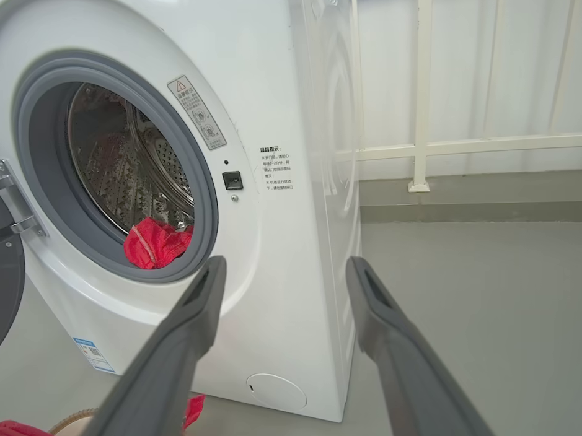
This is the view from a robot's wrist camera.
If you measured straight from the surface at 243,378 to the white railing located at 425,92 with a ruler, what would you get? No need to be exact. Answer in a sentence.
The straight-line distance between the surface at 243,378 and the white railing located at 425,92 is 904 millimeters.

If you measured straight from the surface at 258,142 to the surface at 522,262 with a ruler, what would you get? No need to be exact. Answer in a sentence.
The straight-line distance between the surface at 258,142 and the surface at 522,262 is 805 millimeters.

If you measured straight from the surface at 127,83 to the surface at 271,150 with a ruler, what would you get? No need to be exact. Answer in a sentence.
The straight-line distance between the surface at 127,83 and the surface at 271,150 is 176 millimeters.

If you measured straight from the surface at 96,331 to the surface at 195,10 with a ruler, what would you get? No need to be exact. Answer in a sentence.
The straight-line distance between the surface at 96,331 and the surface at 195,10 is 588 millimeters.

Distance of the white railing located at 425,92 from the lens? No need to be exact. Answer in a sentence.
The estimated depth of the white railing located at 425,92 from the camera is 919 millimeters.

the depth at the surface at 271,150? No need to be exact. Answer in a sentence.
Seen from the camera, the surface at 271,150 lies at a depth of 290 millimeters.

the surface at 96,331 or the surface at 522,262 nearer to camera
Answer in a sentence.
Between the surface at 96,331 and the surface at 522,262, the one that comes first in depth is the surface at 96,331.

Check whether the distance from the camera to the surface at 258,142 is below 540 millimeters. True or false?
True

